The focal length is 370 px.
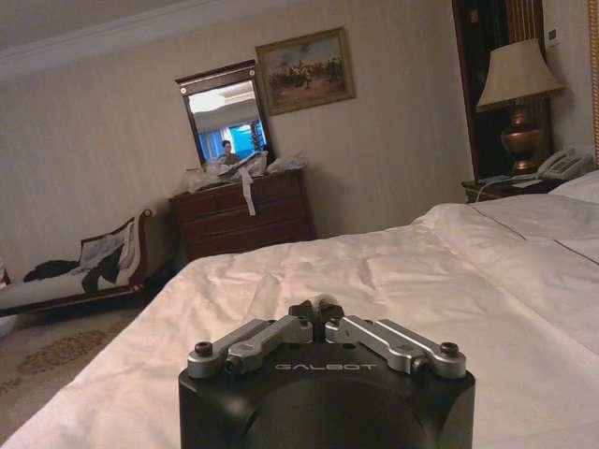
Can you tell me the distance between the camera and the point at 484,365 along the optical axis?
60.0 cm

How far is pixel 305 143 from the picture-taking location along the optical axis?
351.3 cm

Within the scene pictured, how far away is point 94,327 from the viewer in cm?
303.9

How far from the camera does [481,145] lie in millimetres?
3285

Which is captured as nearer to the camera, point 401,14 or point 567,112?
point 567,112

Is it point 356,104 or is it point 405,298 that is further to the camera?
point 356,104

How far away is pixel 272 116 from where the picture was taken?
347.1 centimetres

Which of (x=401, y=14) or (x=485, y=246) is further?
(x=401, y=14)

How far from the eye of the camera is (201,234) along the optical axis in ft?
10.533

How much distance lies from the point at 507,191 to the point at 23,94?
420.3 centimetres

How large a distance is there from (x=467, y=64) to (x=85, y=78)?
351.3cm

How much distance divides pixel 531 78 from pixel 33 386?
3418 millimetres

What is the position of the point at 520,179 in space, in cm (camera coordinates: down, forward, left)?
(-27.0, 204.8, -127.6)

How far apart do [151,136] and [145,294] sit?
1.523 meters

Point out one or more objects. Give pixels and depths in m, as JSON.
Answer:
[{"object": "dresser", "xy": [242, 215], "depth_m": 3.155}, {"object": "duvet", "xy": [392, 271], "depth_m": 1.115}]

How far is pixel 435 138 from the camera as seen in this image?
11.355ft

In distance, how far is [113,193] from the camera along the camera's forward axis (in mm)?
3687

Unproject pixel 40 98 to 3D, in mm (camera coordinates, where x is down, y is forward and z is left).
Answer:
(-1242, 3513, 2455)
